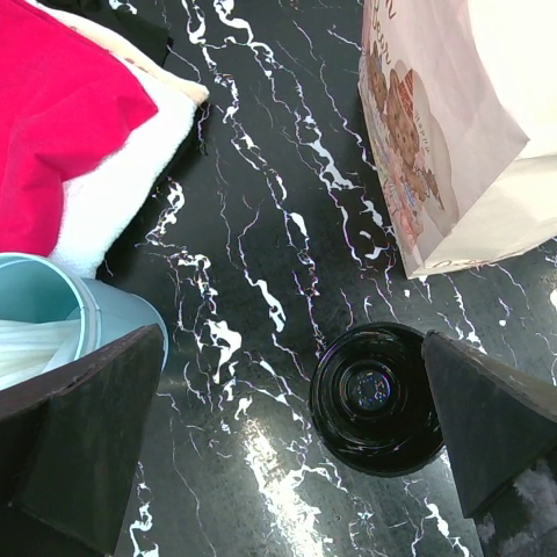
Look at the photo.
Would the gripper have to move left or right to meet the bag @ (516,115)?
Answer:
right
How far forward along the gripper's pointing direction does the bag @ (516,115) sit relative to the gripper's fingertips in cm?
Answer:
7.5
